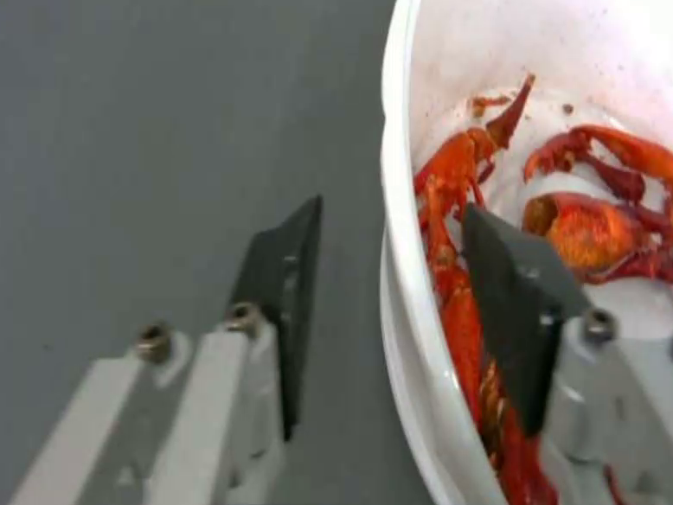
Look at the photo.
[INFO] camera-nearest of pixel (169,130) and pixel (393,436): pixel (393,436)
[INFO] pixel (17,17) depth value: 7.9 inches
[INFO] real distance pixel (497,251) to pixel (6,211): 7.3 inches
